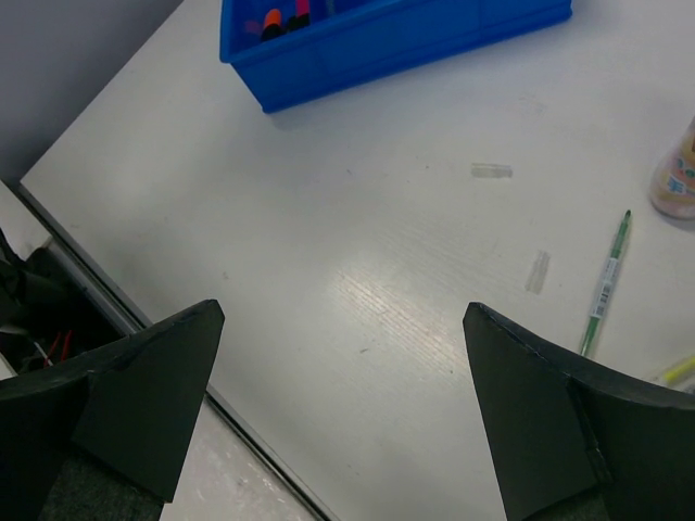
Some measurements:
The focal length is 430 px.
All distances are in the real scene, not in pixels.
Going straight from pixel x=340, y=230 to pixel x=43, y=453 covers 0.340 meters.
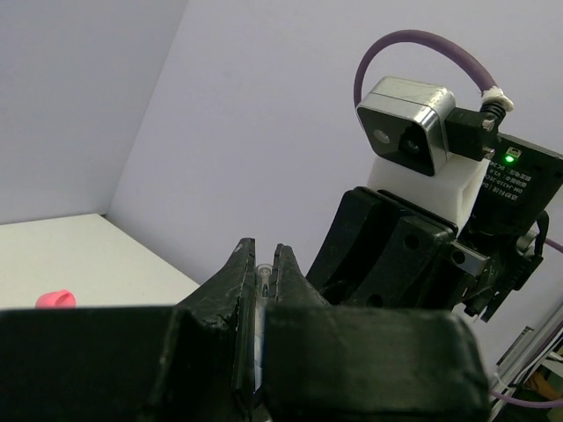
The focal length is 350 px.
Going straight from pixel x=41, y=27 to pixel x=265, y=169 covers 0.474 meters.
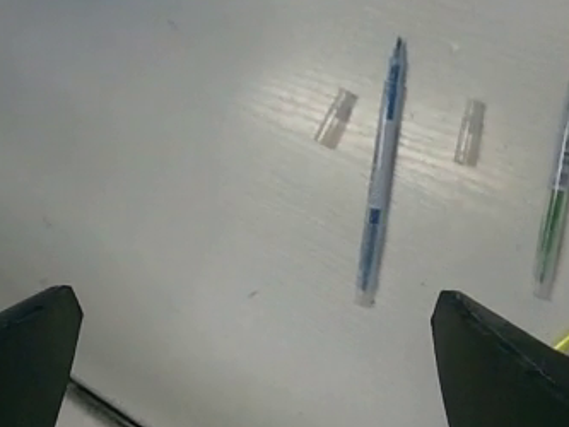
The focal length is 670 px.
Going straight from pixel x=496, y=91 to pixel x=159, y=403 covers 0.269 meters.
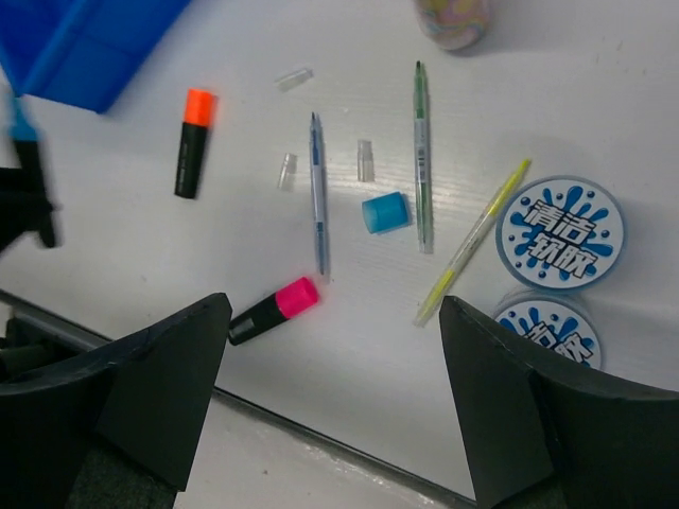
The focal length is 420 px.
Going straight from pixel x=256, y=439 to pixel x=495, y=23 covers 0.402 meters.
